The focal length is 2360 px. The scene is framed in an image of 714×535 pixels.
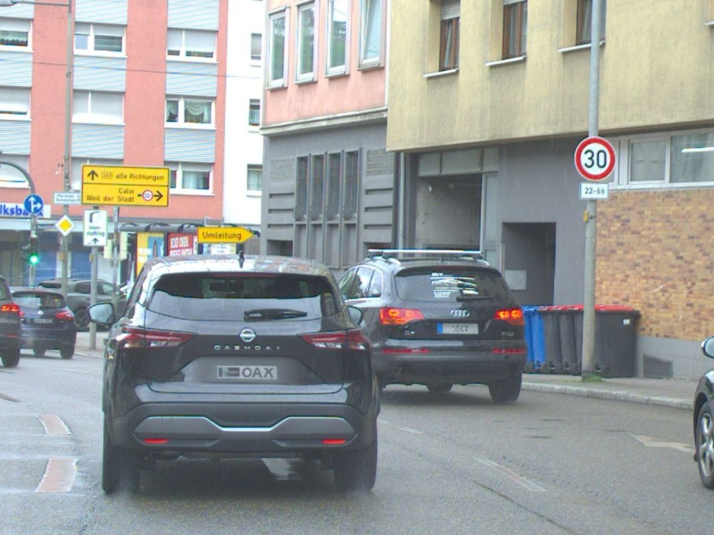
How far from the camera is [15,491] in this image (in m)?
15.9

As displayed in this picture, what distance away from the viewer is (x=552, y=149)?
1551 inches

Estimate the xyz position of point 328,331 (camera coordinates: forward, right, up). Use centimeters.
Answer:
(1479, -18, -40)

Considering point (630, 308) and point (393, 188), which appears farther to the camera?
point (393, 188)

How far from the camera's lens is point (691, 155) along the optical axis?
34155 millimetres

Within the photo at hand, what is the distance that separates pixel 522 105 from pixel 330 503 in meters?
24.8

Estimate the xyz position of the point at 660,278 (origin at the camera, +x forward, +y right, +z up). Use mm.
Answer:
(35012, 4519, -164)

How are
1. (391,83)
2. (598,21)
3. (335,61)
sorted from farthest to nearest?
1. (335,61)
2. (391,83)
3. (598,21)

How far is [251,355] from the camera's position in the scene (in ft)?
48.4

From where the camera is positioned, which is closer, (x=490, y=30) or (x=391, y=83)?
(x=490, y=30)

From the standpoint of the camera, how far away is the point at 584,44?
3700 cm

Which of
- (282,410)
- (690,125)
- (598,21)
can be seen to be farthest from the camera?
(598,21)

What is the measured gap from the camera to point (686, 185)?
3426 centimetres

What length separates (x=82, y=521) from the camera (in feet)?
46.1

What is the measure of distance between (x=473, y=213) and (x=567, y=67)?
28.1 feet

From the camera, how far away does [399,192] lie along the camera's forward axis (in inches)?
1861

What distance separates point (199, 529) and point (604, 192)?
18.0 m

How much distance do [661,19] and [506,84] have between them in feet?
20.8

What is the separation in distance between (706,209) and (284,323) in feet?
64.2

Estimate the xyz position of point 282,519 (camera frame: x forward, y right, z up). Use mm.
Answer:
(14383, -449, -1527)

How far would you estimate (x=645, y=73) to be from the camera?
34.6 metres

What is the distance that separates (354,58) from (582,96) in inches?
545

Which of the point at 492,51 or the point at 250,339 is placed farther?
the point at 492,51
